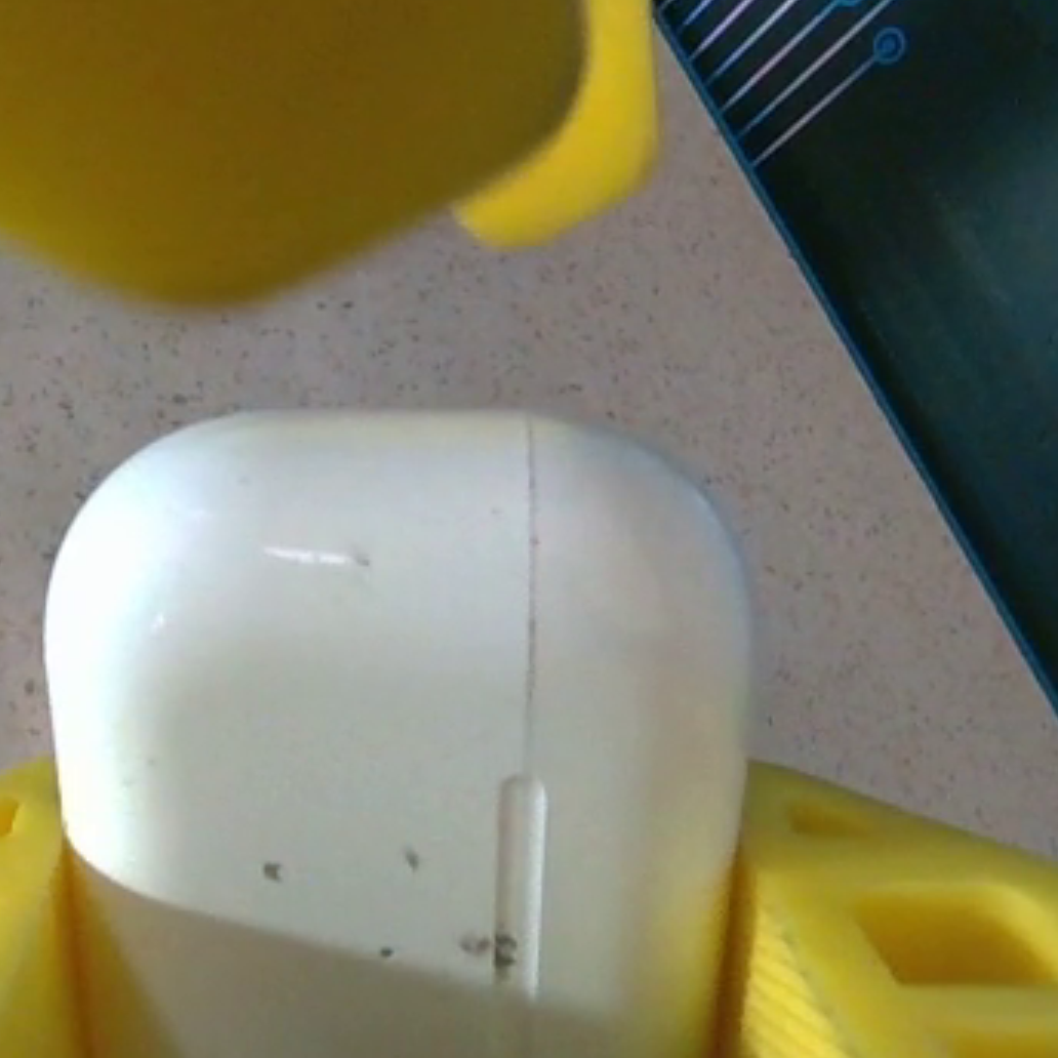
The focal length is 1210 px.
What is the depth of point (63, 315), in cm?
40.5
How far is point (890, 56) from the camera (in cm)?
58.3
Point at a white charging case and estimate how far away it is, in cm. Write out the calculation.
Pixel: (398, 678)
Endpoints: (56, 759), (742, 759)
Apparent size = 742 - 56 = 686 px
Actual size: about 4.0 cm
Depth = focal length * actual size / apparent size = 1210 * 4.0 / 686 = 7.1 cm
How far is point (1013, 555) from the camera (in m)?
0.567
